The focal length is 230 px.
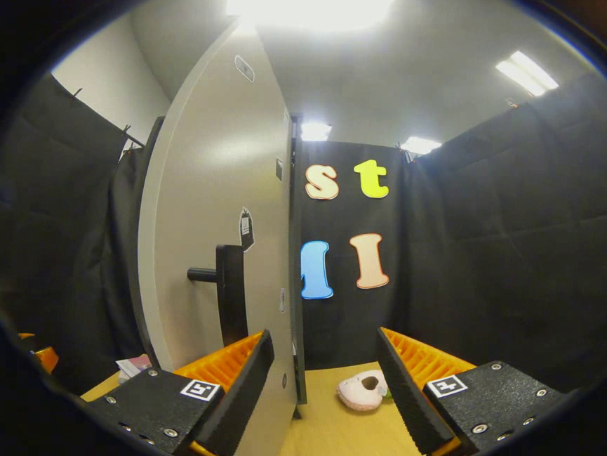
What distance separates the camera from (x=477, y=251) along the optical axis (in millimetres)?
646

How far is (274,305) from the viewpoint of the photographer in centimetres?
30.0

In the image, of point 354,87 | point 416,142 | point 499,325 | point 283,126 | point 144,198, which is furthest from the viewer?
point 416,142

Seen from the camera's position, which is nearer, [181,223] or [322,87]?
[181,223]

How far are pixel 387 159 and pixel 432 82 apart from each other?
1.65 m

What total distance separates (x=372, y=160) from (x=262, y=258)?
105.3cm

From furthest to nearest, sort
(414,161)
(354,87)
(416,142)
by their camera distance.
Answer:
(416,142), (354,87), (414,161)

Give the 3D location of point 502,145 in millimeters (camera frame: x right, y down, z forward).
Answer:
(739, -366, 543)

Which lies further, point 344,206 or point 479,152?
point 344,206

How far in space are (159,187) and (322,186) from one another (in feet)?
3.25

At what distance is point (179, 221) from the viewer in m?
0.12

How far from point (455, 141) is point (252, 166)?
3.188ft

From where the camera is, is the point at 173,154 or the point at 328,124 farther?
the point at 328,124

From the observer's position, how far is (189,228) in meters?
0.13

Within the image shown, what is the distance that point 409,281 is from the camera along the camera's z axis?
3.012 feet

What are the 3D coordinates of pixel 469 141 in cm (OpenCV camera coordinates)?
(69.0, -42.2, 68.9)

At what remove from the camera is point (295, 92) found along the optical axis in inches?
76.37

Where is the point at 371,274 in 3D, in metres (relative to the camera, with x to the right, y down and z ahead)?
(0.301, 0.234, 0.944)

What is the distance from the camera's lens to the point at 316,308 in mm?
899

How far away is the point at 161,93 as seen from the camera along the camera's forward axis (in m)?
1.81

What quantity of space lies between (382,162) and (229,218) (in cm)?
112.5

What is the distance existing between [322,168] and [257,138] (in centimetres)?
87.3

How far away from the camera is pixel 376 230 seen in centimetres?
100.4
